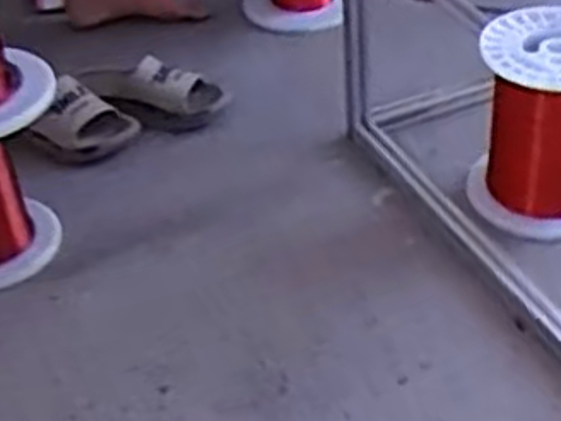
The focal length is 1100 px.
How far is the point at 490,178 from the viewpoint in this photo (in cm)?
143.6

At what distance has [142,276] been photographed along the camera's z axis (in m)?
1.39

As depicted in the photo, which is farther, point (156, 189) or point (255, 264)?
point (156, 189)

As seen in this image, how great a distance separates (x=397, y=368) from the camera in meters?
1.24

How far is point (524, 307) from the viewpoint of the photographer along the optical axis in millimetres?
1270

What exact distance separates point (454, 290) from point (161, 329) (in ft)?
1.15

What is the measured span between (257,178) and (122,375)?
0.39 metres

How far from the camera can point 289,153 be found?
157.1 cm

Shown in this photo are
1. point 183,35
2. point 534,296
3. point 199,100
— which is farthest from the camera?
point 183,35

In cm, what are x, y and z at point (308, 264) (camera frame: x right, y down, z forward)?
(3.6, 6.8, 139.4)

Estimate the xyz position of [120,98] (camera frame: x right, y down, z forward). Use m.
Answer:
(-0.236, -0.167, 1.671)

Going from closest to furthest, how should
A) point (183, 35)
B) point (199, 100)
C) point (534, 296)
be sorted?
point (534, 296), point (199, 100), point (183, 35)

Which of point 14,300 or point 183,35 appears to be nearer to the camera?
point 14,300

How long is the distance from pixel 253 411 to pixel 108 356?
17.8 centimetres

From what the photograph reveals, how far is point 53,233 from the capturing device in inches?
57.75

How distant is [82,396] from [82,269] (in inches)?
9.26

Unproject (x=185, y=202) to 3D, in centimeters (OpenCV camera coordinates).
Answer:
(-12.7, -1.1, 151.1)

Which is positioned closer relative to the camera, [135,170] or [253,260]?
[253,260]

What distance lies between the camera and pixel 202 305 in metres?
1.33

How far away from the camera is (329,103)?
1.63 m

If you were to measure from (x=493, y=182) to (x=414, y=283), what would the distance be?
196mm

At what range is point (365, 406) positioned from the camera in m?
1.21

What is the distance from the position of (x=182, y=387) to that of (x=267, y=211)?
1.025 ft
